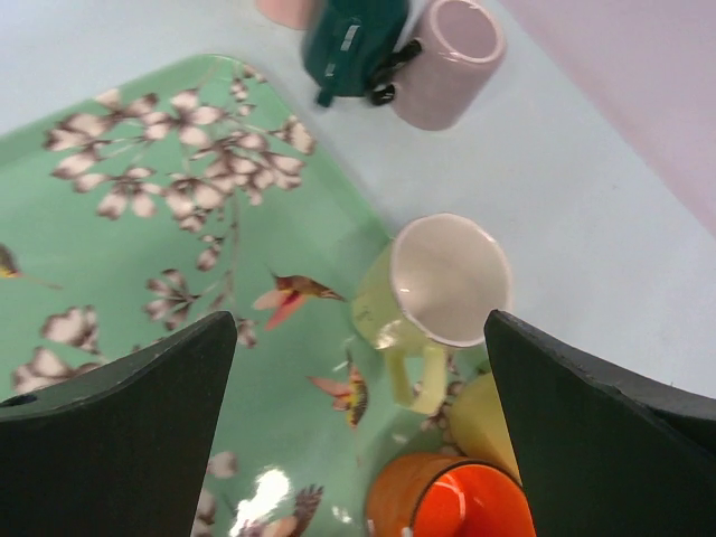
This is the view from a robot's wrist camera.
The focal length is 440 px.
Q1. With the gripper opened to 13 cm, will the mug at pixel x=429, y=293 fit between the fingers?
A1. Yes.

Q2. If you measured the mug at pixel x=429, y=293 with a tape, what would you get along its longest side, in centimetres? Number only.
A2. 11.6

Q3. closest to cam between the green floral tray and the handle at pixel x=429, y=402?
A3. handle

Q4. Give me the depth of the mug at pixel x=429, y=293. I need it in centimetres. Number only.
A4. 35.2

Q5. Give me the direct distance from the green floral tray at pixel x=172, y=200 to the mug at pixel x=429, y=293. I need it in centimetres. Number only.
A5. 21.2

